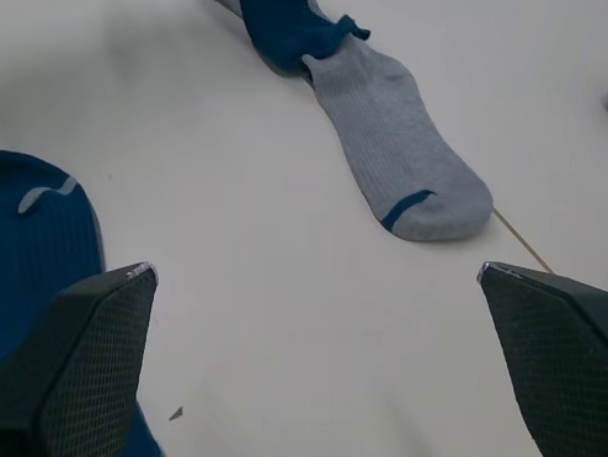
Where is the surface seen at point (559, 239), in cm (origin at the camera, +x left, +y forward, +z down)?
(-16.2, 31.3, 0.7)

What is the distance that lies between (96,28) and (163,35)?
53 mm

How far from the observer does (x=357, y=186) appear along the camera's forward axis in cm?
31.3

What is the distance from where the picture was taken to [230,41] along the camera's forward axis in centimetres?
40.0

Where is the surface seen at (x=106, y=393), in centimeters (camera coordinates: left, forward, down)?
(3.1, 7.3, 2.6)

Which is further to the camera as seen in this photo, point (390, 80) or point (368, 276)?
point (390, 80)

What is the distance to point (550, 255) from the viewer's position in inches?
11.92

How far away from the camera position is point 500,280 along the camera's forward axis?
97mm

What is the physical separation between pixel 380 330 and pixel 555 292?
17.2 cm

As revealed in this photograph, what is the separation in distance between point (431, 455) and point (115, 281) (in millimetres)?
177

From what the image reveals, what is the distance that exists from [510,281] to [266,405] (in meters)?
0.146

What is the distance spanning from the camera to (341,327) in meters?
0.243

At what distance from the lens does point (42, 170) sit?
26.9 cm

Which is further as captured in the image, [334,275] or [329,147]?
[329,147]

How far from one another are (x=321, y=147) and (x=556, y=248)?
0.534ft

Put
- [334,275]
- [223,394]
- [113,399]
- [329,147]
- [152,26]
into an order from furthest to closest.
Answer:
[152,26] > [329,147] > [334,275] > [223,394] > [113,399]

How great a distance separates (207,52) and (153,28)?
54 mm

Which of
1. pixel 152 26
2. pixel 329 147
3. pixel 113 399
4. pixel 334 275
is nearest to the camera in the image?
pixel 113 399

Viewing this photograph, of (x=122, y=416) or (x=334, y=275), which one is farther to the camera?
(x=334, y=275)

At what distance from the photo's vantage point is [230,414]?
20.5 cm

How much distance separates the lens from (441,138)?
350mm

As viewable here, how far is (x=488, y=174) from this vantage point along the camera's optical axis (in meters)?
0.342

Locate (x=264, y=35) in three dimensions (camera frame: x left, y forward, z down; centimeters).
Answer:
(3.3, 39.4, -15.8)
